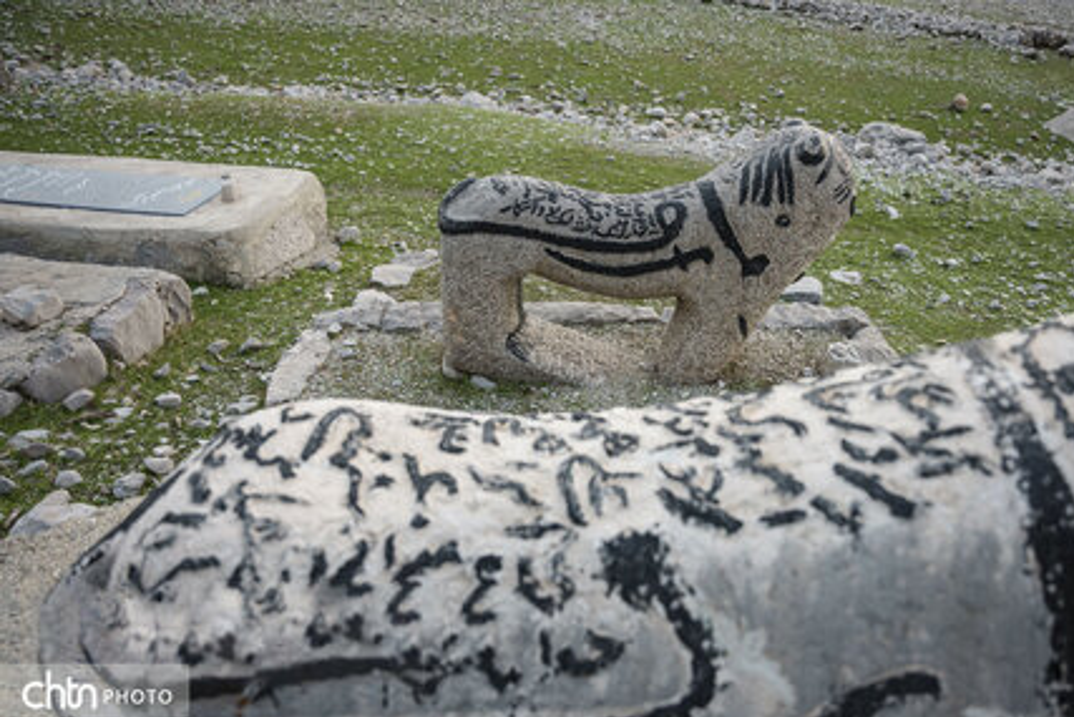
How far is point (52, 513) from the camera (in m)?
3.19
